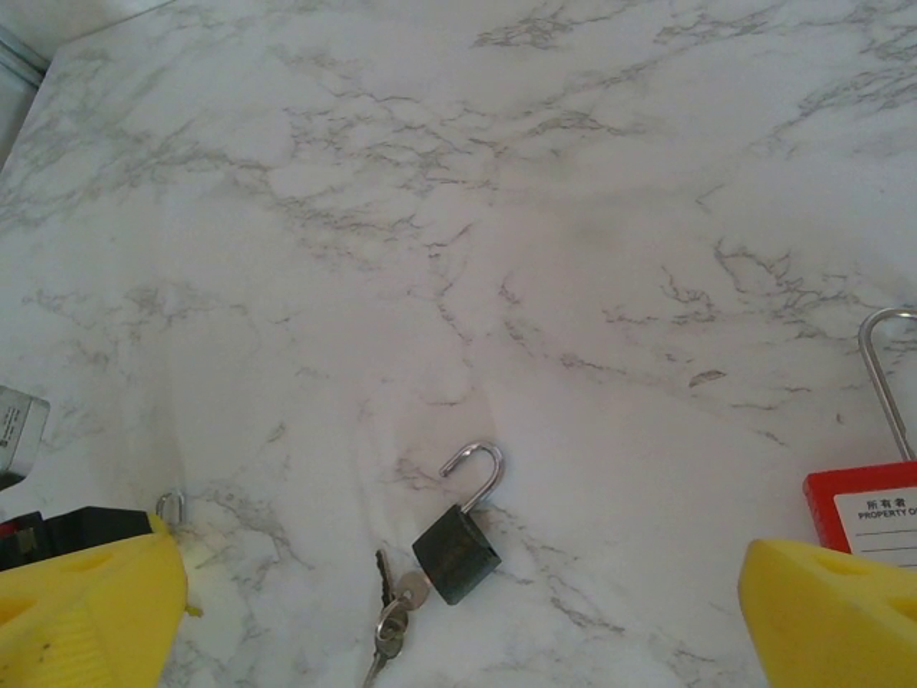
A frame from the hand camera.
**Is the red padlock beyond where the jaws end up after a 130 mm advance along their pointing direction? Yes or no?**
no

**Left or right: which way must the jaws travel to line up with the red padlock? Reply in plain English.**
To reach the red padlock, the hand has to go right.

